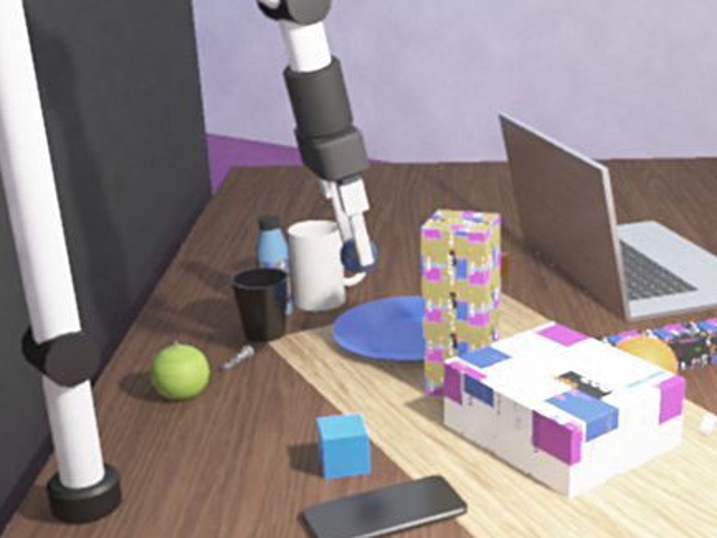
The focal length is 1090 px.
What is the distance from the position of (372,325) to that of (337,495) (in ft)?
1.375

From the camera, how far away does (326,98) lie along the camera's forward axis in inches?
44.14

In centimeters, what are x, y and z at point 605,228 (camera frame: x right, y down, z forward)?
(32.8, -5.4, 142.9)

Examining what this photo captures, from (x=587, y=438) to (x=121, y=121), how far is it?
95.2cm

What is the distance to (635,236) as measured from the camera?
176.5 centimetres

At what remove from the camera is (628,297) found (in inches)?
59.81

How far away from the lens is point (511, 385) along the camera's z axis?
1.134 metres

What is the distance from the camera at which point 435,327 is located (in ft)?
4.139

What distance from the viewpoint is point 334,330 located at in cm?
144.7

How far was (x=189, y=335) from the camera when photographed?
4.920ft

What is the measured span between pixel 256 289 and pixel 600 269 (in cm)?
47.3

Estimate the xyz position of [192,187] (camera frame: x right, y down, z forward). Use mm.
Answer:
(-323, -159, 2172)

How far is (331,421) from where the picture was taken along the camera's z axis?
1150mm

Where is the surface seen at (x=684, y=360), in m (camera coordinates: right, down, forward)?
(0.405, 0.113, 1.322)

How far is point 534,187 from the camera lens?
1.649m
